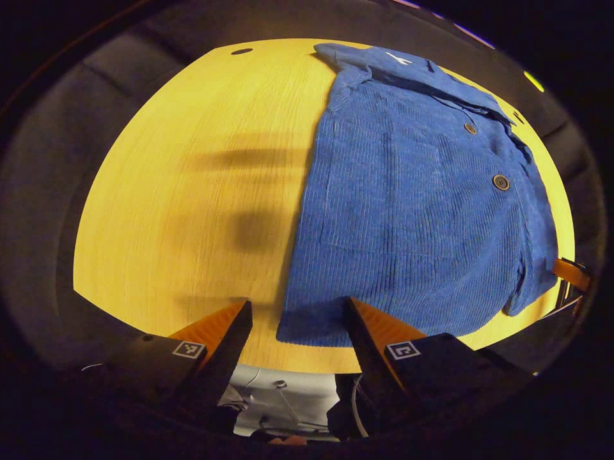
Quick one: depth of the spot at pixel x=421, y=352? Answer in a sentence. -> It's roughly 6.7cm from the lens.
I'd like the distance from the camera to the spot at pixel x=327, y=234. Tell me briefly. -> Roughly 16.4cm.
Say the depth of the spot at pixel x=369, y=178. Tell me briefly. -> Maybe 17.4cm.
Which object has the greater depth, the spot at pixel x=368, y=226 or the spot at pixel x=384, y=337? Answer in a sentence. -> I think the spot at pixel x=368, y=226.
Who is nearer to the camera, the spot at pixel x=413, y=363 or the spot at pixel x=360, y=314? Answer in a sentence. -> The spot at pixel x=413, y=363 is nearer the lens.
